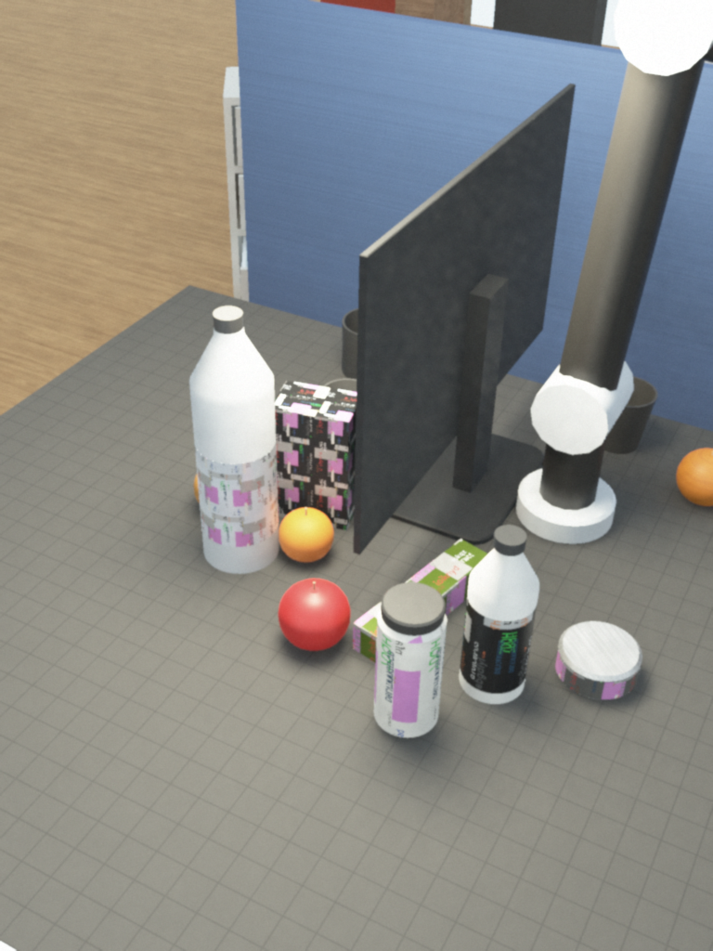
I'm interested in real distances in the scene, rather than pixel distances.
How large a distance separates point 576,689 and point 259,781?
333mm

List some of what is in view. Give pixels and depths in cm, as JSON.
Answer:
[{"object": "jar", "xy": [409, 659], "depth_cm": 100.8}, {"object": "box", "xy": [316, 450], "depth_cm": 127.3}]

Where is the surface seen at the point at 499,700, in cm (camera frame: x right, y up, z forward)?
(14.4, -22.6, 111.4)

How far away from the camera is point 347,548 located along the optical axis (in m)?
1.305

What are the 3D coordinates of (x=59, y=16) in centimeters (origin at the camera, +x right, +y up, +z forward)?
(-151.2, 234.0, 564.8)

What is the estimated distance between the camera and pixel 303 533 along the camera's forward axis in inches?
49.08

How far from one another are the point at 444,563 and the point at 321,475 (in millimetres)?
180

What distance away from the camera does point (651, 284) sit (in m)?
1.652

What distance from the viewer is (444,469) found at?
1417 millimetres

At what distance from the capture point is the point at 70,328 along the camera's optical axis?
3.085 metres

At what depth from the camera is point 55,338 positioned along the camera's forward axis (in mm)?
3039

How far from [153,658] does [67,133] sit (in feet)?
11.860

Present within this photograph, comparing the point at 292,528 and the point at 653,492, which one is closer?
the point at 292,528

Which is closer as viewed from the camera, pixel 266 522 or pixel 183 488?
pixel 266 522

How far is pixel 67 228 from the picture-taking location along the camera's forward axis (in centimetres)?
360.7

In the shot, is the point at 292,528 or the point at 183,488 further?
the point at 183,488

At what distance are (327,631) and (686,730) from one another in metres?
0.369

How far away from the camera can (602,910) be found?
0.935 m
